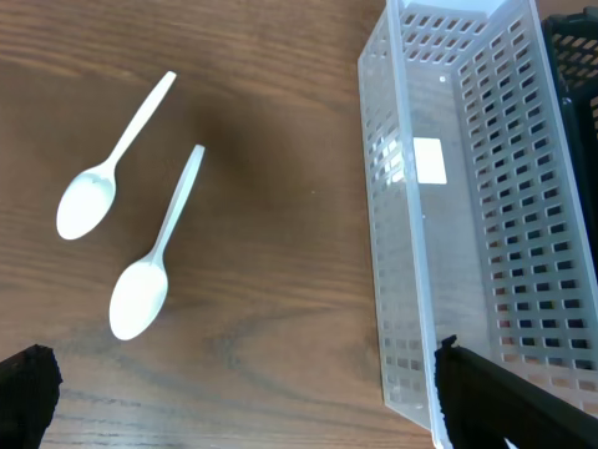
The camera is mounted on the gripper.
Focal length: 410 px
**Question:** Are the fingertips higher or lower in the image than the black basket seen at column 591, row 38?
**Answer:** Lower

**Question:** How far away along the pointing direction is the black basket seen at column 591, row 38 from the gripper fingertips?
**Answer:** ~32.2 cm

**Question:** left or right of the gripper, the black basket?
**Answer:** Right

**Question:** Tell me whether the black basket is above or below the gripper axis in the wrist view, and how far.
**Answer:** Up 6.5 cm

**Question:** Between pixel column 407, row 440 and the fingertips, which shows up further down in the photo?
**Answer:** Pixel column 407, row 440

